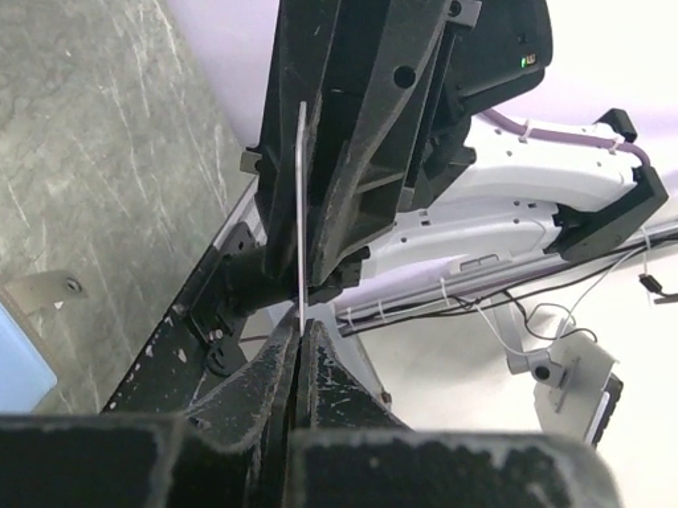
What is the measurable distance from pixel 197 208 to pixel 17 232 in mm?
236

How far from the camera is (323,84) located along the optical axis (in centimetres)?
18.5

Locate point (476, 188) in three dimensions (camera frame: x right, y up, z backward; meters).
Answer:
(0.102, 0.049, -0.391)

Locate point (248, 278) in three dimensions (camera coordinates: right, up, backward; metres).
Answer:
(-0.091, -0.025, -0.516)

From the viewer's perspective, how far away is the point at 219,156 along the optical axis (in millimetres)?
635

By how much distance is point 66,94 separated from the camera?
400 millimetres

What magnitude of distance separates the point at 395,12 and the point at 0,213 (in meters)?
0.264

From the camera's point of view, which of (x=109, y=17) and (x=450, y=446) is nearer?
(x=450, y=446)

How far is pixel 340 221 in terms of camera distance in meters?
0.166

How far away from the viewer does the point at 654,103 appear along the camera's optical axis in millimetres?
682

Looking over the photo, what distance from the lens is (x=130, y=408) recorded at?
0.358 meters

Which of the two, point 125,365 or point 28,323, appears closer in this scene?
point 28,323

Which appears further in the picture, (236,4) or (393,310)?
(393,310)

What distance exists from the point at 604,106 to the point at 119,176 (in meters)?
0.605

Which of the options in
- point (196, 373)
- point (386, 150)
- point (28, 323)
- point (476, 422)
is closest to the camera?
point (386, 150)

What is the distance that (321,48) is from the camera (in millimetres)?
183

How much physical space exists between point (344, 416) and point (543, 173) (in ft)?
1.190

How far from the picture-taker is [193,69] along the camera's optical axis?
2.113 ft

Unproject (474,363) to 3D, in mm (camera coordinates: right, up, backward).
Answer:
(293, -237, -1122)

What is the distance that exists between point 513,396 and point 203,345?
0.871 metres

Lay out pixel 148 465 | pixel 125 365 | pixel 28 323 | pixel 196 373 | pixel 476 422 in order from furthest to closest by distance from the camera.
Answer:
pixel 476 422
pixel 196 373
pixel 125 365
pixel 28 323
pixel 148 465

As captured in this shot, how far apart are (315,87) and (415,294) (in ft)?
2.230

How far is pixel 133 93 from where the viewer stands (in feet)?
1.616
